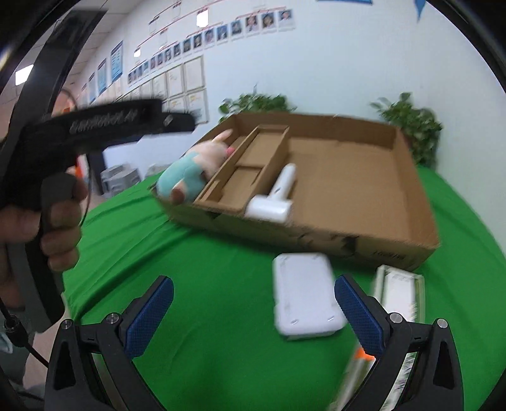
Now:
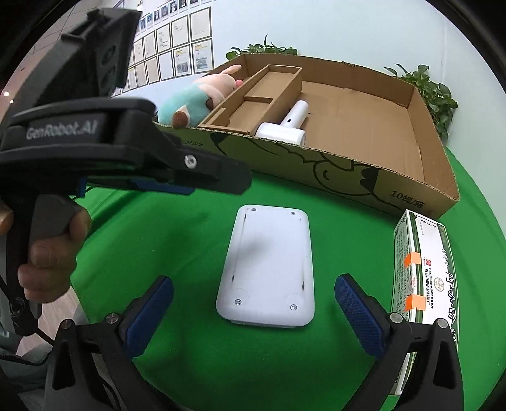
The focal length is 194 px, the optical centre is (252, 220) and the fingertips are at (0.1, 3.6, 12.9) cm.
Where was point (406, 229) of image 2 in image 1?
[376, 286]
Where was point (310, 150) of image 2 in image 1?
[293, 227]
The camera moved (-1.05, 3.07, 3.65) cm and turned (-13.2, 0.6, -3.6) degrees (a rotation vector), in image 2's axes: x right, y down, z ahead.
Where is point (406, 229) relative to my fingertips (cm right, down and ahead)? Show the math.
Match in image 1: (376, 286)
Lens distortion: too large to triangulate
Depth ≈ 15.1 cm
Right of the camera ≈ 15.6 cm
Down from the camera ≈ 0.9 cm
Offset = (right, down, depth) − fingertips = (15.6, 0.9, 15.1) − (0.1, 3.6, 12.9) = (15.5, -2.7, 2.2) cm
Between the fingers? no
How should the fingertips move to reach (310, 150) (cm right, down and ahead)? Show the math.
Match in image 1: (293, 227)
Lens distortion: too large to triangulate
Depth ≈ 18.3 cm
Right of the camera ≈ 5.9 cm
Down from the camera ≈ -7.2 cm
Offset = (right, down, depth) − fingertips = (5.9, -7.2, 18.3) − (0.1, 3.6, 12.9) = (5.8, -10.8, 5.4) cm
Between the fingers? no
